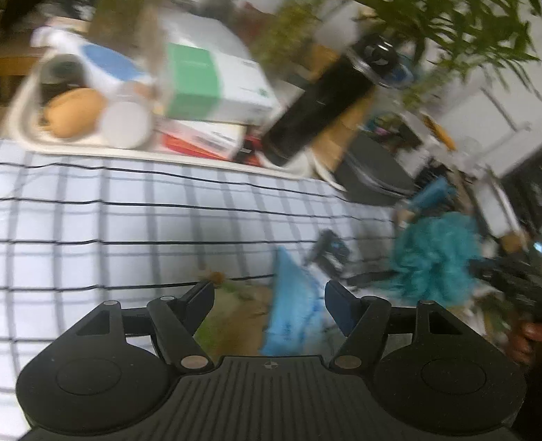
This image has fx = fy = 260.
How far from the camera would you say the light blue soft cloth at (x=294, y=307) is (m)? -> around 0.245 m
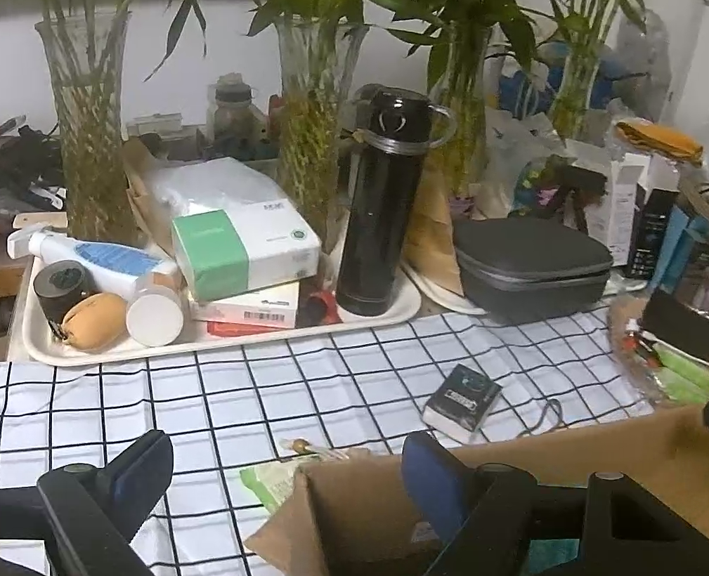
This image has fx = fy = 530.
How far from the camera would you say the spot at pixel (x=706, y=278) is (m)? -> around 0.639 m
